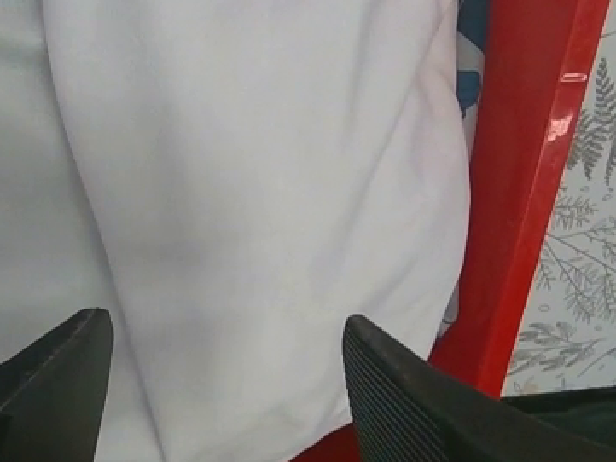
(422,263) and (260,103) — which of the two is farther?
(422,263)

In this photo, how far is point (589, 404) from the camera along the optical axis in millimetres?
444

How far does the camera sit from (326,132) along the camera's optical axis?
0.592ft

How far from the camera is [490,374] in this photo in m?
0.280

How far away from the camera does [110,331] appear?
14.9 cm

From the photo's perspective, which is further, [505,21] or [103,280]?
[505,21]

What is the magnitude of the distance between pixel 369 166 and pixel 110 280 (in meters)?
0.079

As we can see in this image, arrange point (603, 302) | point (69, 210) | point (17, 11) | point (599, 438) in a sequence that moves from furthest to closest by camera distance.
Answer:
point (599, 438), point (603, 302), point (69, 210), point (17, 11)

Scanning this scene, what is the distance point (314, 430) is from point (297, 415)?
1.9 centimetres

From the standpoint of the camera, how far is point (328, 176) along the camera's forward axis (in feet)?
0.608

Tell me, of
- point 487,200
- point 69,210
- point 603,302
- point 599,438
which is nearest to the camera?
point 69,210

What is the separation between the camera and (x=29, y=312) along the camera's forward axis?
17.1 cm

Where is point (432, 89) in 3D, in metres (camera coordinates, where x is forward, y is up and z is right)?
(0.222, 0.045, 0.039)

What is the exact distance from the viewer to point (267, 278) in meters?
0.185

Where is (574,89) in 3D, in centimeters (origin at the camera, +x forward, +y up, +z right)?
(22.9, 4.6, 8.6)

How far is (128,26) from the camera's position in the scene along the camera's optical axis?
14.7 centimetres

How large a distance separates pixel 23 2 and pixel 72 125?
0.092 ft

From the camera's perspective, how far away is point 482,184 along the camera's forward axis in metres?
0.261

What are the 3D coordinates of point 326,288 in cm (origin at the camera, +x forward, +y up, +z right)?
(20.0, -1.7, 0.5)

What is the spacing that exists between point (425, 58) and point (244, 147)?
3.14 inches

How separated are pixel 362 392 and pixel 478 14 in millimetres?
168

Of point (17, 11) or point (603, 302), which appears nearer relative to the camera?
point (17, 11)

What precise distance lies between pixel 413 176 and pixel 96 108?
0.105 meters
